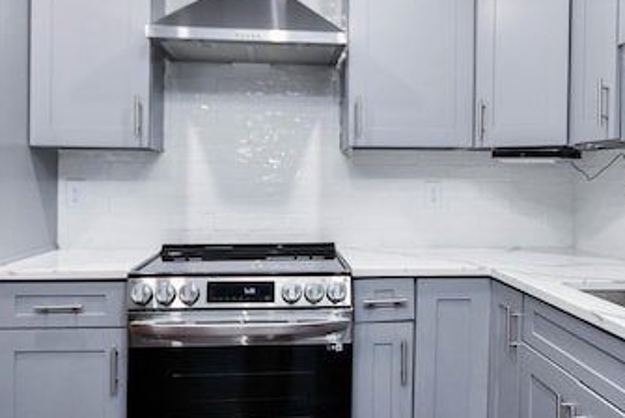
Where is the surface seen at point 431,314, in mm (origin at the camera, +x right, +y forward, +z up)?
(445, 2484, -394)

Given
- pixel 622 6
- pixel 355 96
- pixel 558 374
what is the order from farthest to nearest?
pixel 355 96 > pixel 622 6 > pixel 558 374

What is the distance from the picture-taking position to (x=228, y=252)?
9.56 feet

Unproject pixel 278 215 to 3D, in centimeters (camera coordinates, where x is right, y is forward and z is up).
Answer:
(-15, 311, -3)

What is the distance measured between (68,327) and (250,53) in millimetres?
1319

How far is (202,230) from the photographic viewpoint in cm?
308

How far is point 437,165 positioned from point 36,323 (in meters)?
1.84

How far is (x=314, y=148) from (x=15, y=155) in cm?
124

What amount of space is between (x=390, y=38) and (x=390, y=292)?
1046mm

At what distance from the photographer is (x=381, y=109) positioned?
279 cm

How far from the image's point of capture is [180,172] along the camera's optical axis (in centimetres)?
308

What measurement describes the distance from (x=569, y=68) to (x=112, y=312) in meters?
1.91

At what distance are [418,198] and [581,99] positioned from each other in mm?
887

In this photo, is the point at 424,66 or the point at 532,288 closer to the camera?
the point at 532,288

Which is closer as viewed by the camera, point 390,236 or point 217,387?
point 217,387

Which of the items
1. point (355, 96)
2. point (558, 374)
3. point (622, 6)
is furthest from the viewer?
point (355, 96)

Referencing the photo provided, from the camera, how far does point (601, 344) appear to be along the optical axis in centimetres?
158

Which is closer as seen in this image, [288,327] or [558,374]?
[558,374]

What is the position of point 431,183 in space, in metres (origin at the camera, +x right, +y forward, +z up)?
(0.56, 3.16, 0.11)

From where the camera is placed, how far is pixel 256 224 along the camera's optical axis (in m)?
3.10

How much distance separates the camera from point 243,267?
248 centimetres

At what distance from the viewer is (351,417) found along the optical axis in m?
2.43

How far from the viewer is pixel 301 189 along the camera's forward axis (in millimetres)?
3124
